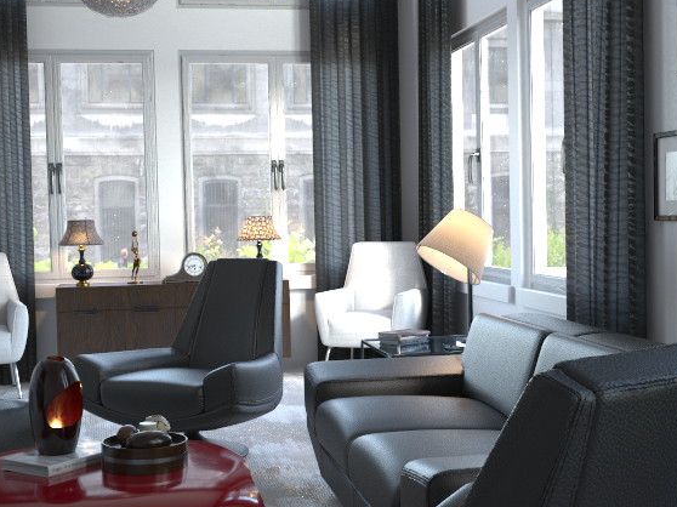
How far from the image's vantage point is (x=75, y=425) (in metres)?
3.10

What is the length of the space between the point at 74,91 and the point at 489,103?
2648mm

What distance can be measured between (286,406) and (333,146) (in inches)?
81.5

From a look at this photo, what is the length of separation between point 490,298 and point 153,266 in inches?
88.9

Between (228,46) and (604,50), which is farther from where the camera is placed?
(228,46)

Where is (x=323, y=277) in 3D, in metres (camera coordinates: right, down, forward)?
(-0.10, 0.15, 7.02)

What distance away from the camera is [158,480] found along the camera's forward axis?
2.91 m

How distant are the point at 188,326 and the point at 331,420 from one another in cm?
146

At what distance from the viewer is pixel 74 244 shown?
639 cm

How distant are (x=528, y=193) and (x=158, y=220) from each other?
258 cm

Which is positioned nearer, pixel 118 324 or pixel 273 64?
pixel 118 324

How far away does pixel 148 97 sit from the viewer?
22.7 ft

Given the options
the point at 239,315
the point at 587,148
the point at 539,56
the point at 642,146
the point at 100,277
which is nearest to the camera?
the point at 642,146

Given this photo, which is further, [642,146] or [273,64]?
[273,64]

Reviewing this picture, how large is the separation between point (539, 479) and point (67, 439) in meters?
2.06

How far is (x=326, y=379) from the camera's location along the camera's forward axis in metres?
3.96

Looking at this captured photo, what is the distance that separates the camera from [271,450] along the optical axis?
15.1 feet

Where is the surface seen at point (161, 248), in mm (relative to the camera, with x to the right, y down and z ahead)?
(-1143, -35, 6966)

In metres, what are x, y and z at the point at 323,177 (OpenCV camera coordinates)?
(-0.10, -0.50, 7.03)

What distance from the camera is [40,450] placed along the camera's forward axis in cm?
309

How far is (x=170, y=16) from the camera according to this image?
693 cm

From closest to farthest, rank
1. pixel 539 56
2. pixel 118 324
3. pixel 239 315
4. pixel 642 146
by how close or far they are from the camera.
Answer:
pixel 642 146
pixel 239 315
pixel 539 56
pixel 118 324

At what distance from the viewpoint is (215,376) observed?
13.6ft
